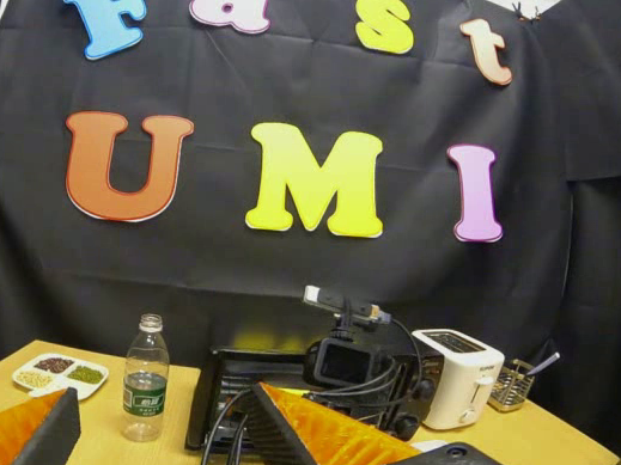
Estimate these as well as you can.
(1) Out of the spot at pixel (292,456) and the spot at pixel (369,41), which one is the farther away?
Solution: The spot at pixel (369,41).
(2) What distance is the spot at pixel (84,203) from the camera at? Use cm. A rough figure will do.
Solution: 77 cm.
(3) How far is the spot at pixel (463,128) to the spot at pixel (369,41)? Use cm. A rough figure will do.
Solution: 38 cm.
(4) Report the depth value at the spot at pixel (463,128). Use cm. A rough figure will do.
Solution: 102 cm.
